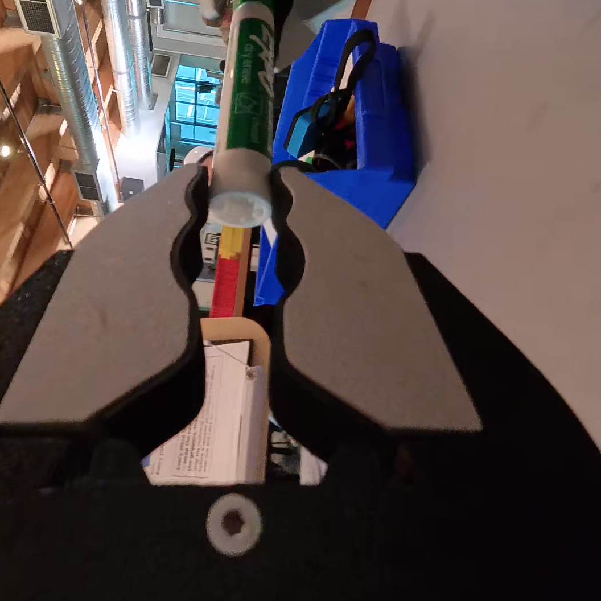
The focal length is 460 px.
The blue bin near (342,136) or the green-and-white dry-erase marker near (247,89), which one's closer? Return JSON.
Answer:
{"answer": "green-and-white dry-erase marker"}
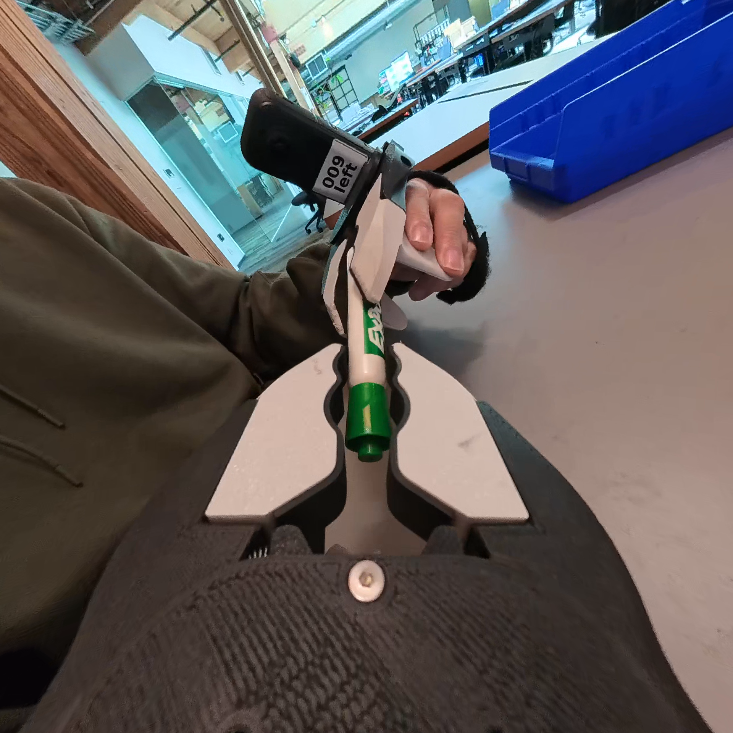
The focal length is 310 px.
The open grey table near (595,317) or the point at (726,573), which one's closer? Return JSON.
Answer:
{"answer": "point at (726,573)"}
